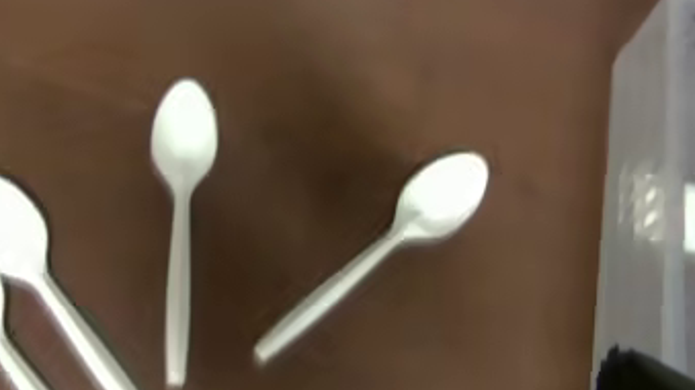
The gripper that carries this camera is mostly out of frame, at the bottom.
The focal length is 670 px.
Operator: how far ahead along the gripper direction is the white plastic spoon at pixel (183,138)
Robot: About 277 millimetres.
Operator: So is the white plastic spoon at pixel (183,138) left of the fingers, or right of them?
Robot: Left.
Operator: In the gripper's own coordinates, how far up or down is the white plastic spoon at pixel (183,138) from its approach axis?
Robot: Down by 90 millimetres.
